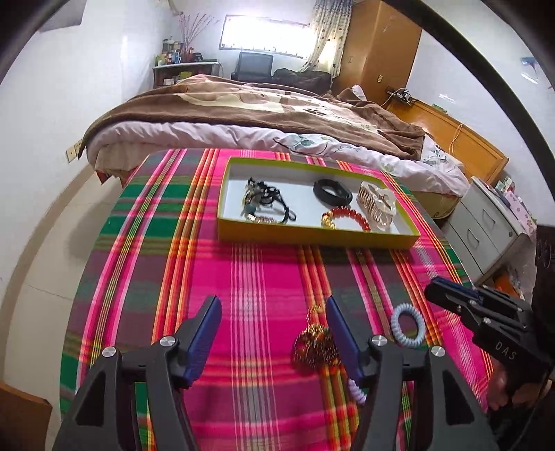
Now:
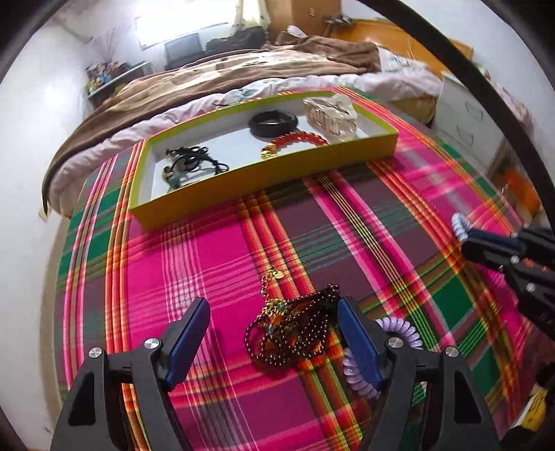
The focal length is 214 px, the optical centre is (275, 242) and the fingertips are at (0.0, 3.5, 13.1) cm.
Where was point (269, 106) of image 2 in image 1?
[332, 176]
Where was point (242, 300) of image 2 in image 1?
[293, 319]
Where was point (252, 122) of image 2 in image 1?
[317, 184]
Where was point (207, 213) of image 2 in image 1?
[273, 247]
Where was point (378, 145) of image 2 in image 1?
[402, 240]
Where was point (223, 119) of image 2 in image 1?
[296, 170]
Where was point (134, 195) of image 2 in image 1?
[220, 207]
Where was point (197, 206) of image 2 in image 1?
[267, 238]
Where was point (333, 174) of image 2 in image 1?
[366, 252]
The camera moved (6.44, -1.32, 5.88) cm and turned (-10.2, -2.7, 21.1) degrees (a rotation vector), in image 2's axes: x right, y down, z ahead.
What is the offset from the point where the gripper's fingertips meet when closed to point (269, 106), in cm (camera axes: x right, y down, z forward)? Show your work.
Match in image 1: (332, 176)
Lens distortion: too large to triangulate
Estimated depth: about 25.6 cm
Right of the camera: about -0.8 cm
Down from the camera: about -19.1 cm
Offset = (right, down, depth) - fingertips = (-0.8, -19.1, 25.6) - (0.0, 3.5, 13.1) = (-0.8, -22.6, 12.5) cm
If I closed now, would that point be between the fingertips? no
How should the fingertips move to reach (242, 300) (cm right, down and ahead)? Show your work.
Match in image 1: (293, 319)
Lens distortion: small
With the camera's turn undone = (293, 319) rotated by (10.2, 2.7, -21.1) degrees = (321, 267)
Disparity in x = 321 - 242 = 79 px
Pixels from centre = 321 - 275 = 46 px
Depth = (focal length * move right - pixels from centre * move ahead) / disparity = (214 * 6.44 - 46 * 5.88) / 79 = (1378.16 - 270.48) / 79 = 1107.68 / 79 = 14.0 cm
Right of the camera = (x - centre x) * depth / focal length = (242 - 275) * 14.0 / 214 = -2.2 cm
Down from the camera = (y - centre y) * depth / focal length = (300 - 242) * 14.0 / 214 = 3.8 cm
Offset = (right, down, depth) - fingertips = (-2.2, 3.8, 14.0) - (0.0, 3.5, 13.1) = (-2.2, 0.3, 0.9) cm
If I closed now, would that point be between the fingertips? maybe
